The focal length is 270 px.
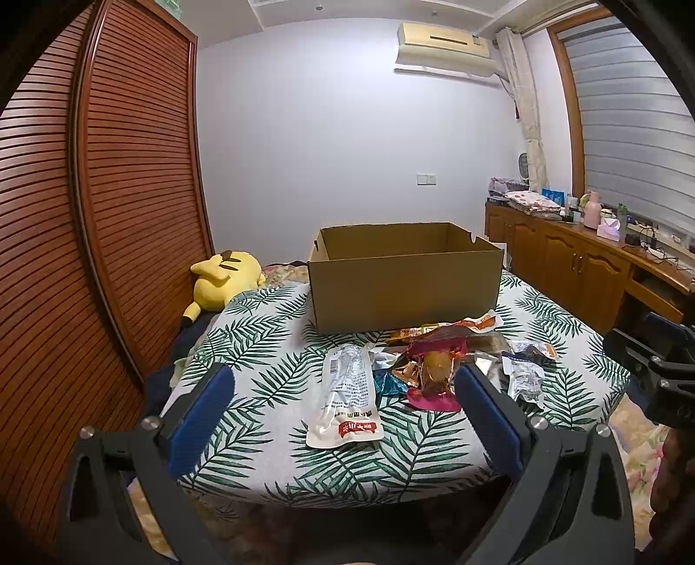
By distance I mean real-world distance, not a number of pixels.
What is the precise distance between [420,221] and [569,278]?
1341 millimetres

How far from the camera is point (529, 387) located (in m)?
0.242

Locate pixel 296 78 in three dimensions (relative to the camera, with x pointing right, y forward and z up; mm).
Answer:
(-405, 1628, 1700)

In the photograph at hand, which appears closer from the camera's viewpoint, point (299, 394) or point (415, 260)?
point (299, 394)

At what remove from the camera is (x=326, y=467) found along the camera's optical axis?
0.666 ft

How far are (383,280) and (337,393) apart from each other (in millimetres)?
172

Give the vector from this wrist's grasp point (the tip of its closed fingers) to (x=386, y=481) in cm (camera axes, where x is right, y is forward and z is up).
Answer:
(3.6, 5.7, -13.3)

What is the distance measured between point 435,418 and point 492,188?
236.9 centimetres

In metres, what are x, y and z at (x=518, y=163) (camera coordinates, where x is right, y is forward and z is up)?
(1.655, 1.956, 1.205)

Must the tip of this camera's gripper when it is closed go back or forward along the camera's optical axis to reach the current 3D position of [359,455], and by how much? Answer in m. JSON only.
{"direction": "forward", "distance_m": 0.086}

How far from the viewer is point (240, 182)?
1.973 metres

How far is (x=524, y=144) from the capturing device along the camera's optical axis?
1.878 meters

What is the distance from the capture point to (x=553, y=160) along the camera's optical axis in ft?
4.830

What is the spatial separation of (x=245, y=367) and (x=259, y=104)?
2.173 metres

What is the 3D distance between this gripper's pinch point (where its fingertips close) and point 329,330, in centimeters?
28.6

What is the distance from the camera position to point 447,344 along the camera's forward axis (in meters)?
0.316

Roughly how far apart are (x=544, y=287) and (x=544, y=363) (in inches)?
63.20

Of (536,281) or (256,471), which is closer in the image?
(256,471)

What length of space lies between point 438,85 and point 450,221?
4.110 ft

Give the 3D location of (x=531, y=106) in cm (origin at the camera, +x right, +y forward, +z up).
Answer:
(151.8, 139.2, 149.6)

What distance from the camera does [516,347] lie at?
0.325 meters

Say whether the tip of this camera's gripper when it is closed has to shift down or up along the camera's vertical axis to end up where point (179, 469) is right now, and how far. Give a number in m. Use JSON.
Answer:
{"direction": "down", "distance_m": 0.019}

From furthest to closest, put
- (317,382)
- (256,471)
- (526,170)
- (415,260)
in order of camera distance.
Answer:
(526,170), (415,260), (317,382), (256,471)

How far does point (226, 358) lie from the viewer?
1.209 feet

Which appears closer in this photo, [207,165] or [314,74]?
[314,74]

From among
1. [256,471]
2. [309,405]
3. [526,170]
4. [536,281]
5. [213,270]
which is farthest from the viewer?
[526,170]

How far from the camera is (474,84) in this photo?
1.662 meters
